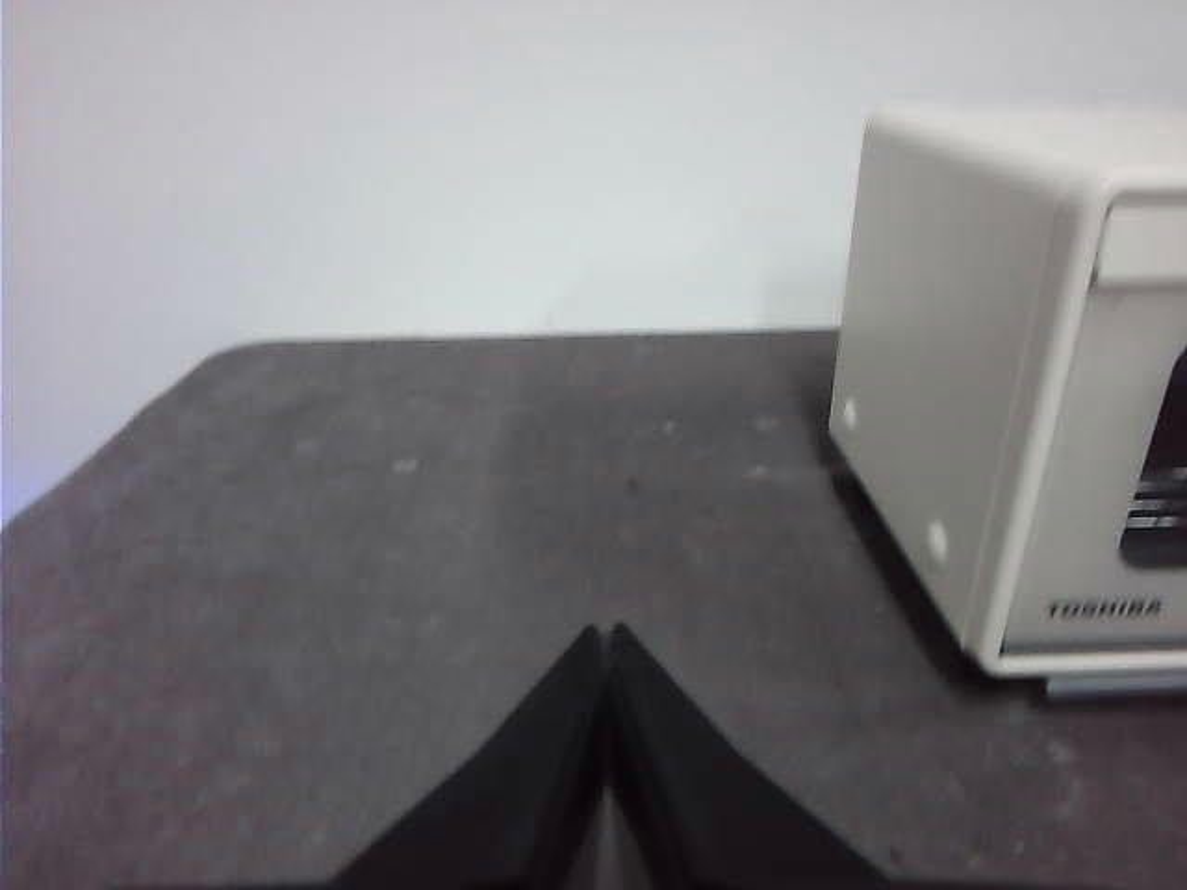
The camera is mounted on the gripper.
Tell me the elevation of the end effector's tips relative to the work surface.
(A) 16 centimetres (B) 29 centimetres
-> (A)
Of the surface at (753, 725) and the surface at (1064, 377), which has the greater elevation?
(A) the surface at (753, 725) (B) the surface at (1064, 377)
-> (B)
